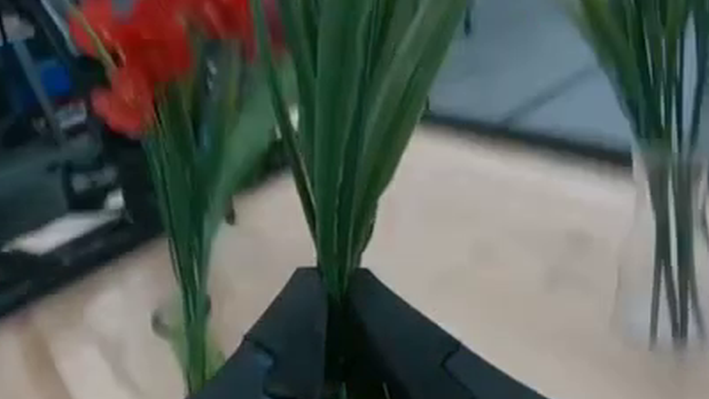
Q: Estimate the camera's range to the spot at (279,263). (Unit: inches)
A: approximately 22.3 inches
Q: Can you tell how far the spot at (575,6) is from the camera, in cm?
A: approximately 34.1 centimetres
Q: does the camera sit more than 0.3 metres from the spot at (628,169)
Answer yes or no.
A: yes
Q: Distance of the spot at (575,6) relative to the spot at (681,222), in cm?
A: approximately 14.7 centimetres
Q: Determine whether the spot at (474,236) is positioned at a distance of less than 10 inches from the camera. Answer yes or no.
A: no
